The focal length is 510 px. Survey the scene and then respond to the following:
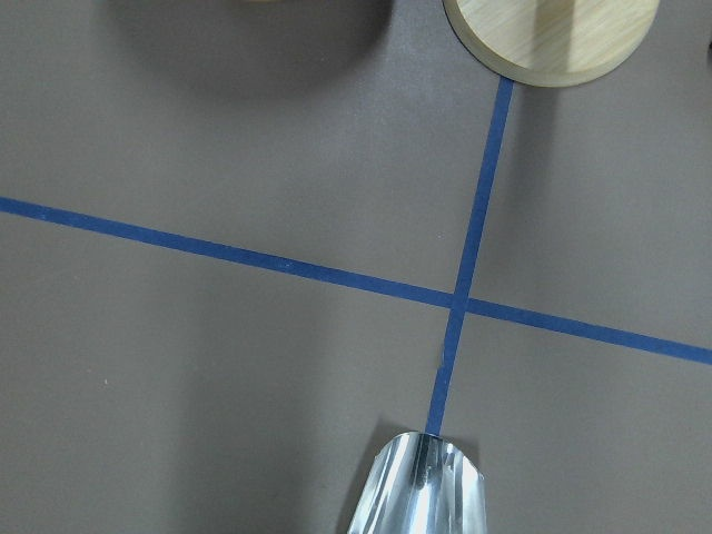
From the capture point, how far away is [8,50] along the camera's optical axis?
354 millimetres

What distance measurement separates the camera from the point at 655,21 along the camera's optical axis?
35.8cm

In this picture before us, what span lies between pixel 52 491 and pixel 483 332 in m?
0.306

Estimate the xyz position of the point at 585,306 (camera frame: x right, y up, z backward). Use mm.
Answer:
(154, -28, -348)

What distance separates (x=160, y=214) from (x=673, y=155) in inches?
13.92

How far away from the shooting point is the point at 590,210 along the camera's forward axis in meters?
0.351

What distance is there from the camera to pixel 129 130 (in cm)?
35.2

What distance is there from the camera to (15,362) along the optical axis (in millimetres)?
344

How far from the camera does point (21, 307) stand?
345 mm

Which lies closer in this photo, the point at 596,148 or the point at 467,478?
the point at 467,478

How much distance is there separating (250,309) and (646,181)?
0.284 metres

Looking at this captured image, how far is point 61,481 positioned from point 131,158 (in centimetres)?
22.1

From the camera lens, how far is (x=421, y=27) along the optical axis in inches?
14.05

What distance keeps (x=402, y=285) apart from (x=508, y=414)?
0.367 feet

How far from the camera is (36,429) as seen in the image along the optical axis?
342mm

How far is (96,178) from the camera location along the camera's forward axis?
0.350 meters

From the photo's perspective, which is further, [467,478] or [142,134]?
[142,134]

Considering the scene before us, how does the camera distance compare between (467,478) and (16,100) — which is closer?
(467,478)

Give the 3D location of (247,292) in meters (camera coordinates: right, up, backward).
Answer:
(-0.074, -0.018, -0.347)

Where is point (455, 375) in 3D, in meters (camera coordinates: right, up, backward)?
(0.066, -0.074, -0.345)

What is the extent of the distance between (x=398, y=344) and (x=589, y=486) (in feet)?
0.519
